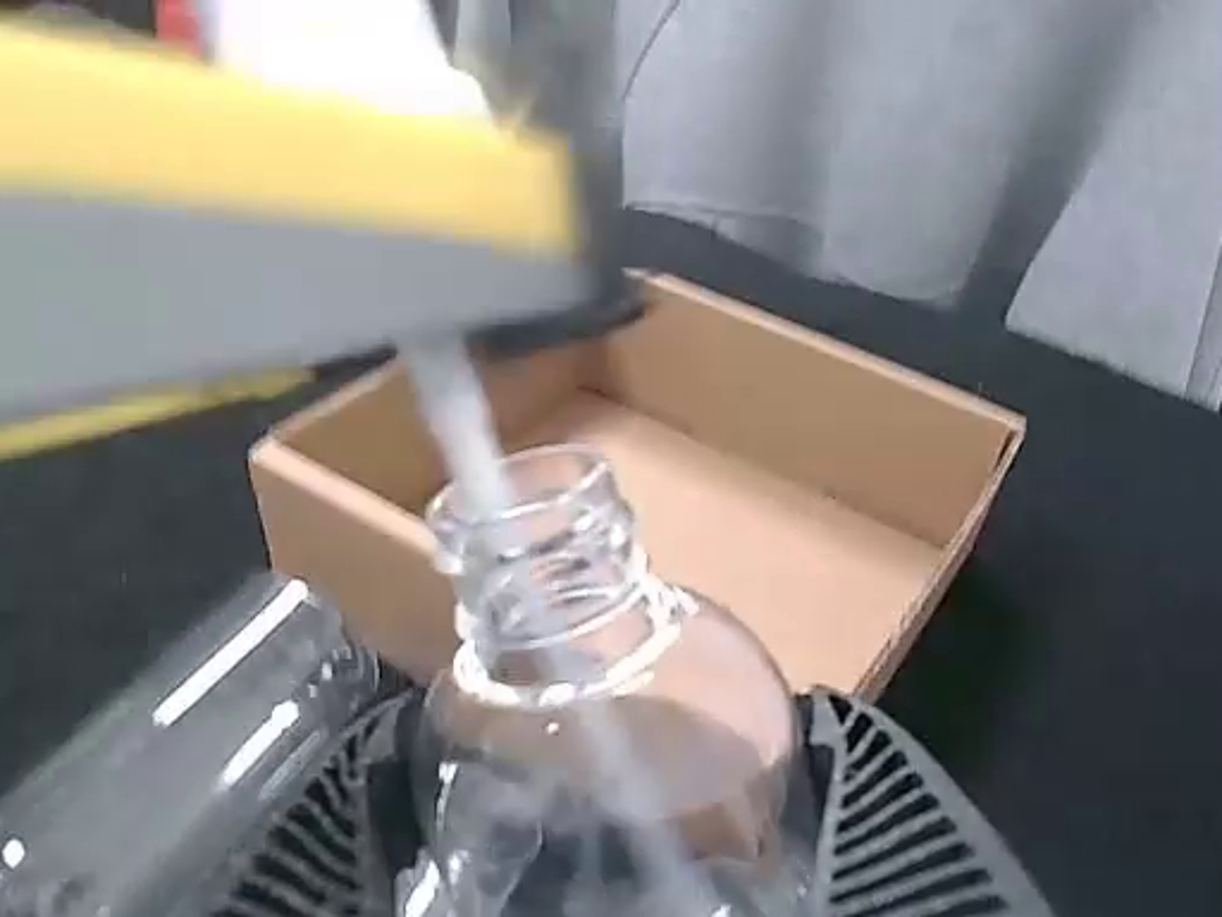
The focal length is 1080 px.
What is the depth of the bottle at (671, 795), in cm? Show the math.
Physical span ≈ 4.3 cm
Edges: (416, 795), (810, 795)
Apparent span = 810 - 416 = 394 px
Distance = focal length * physical span / apparent span = 1080 * 4.3 / 394 = 11.8 cm
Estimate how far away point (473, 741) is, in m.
0.113
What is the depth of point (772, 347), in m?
0.332
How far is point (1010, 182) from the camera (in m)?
0.548
